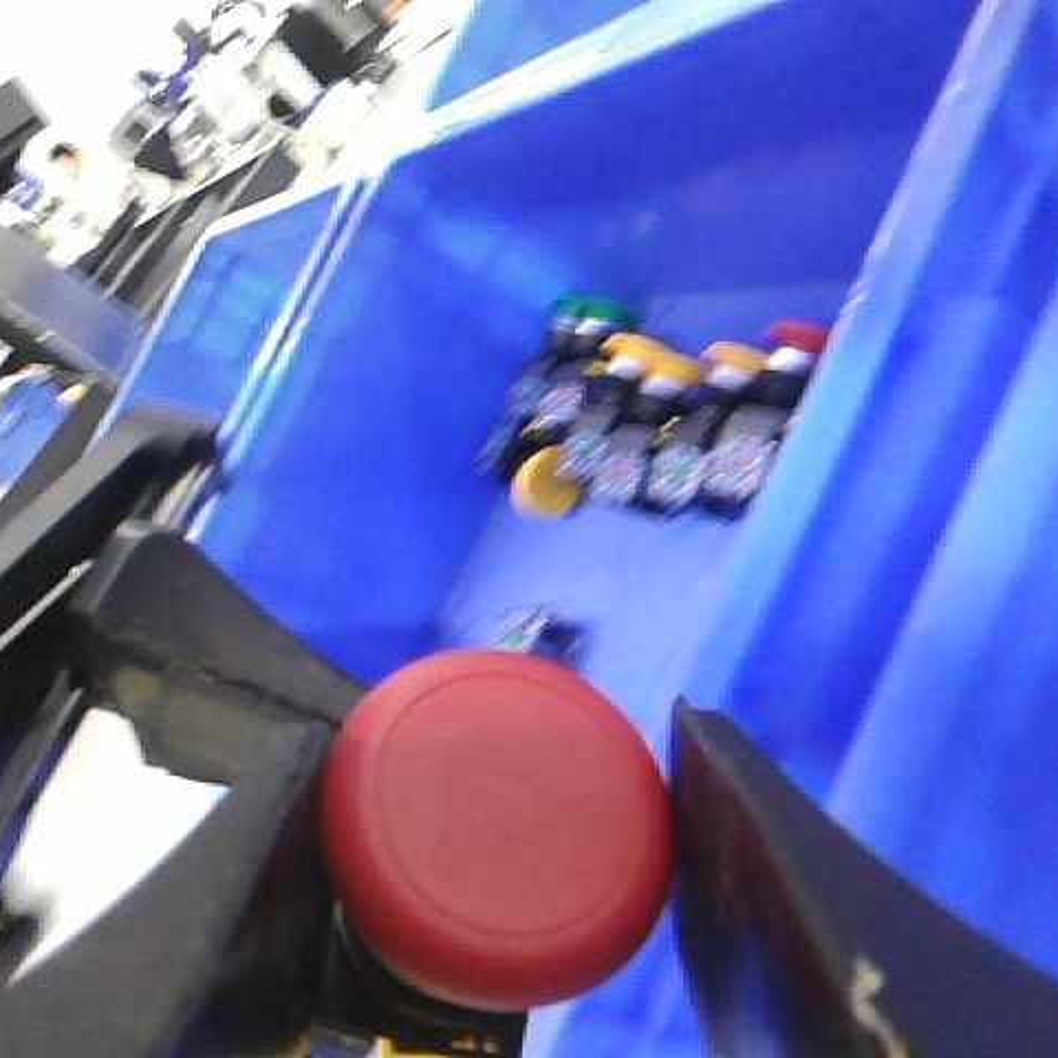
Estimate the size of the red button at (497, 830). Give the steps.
Actual span ≈ 3.3 cm
Opposite edges: (497, 653), (497, 1008)
Span in pixels = 1008 - 653 = 355 px
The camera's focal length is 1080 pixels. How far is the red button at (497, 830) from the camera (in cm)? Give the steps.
Distance = focal length * actual span / span in pixels = 1080 * 3.3 / 355 = 10.0 cm
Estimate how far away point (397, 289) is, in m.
0.634
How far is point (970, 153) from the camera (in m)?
0.245
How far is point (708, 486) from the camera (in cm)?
46.0
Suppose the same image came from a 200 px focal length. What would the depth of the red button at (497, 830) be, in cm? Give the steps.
Distance = focal length * actual span / span in pixels = 200 * 3.3 / 355 = 1.9 cm
